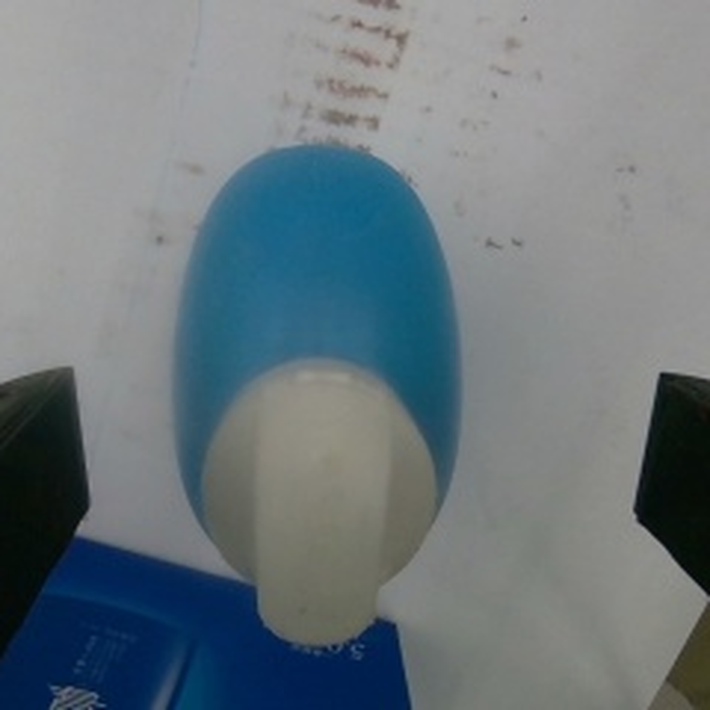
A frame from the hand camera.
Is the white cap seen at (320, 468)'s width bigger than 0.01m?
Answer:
yes
